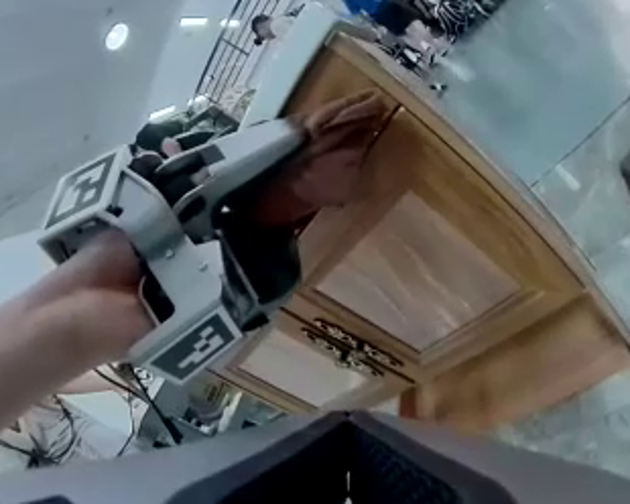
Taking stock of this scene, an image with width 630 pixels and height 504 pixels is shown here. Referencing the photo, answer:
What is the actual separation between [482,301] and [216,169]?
0.293 metres

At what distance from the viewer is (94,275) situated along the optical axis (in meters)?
0.154

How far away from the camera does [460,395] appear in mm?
603

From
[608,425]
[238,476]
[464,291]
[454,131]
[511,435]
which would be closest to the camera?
[238,476]

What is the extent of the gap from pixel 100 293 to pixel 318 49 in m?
0.208

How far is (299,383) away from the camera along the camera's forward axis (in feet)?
1.647

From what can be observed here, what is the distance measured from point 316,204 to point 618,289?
720 mm

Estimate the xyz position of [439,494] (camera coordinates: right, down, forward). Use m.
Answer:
(0.028, 0.057, 0.056)

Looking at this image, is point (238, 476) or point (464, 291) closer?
point (238, 476)

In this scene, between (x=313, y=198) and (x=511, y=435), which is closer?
(x=313, y=198)

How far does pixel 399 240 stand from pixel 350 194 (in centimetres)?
9.1

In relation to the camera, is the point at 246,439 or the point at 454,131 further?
the point at 454,131

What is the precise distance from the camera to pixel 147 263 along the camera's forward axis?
16.2 centimetres

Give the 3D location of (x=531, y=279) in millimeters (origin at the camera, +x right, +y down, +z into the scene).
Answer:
(219, 26, 264)

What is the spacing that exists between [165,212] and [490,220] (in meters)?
0.249

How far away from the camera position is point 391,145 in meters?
0.230

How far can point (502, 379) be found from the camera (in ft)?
1.721

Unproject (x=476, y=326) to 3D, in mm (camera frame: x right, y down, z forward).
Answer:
(189, 87, 321)

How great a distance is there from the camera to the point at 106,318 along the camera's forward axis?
147mm

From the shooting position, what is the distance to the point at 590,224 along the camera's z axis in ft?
1.788

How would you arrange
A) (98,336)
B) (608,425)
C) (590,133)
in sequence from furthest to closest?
(590,133), (608,425), (98,336)

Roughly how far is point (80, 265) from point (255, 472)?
0.502ft

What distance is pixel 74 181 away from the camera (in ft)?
0.603
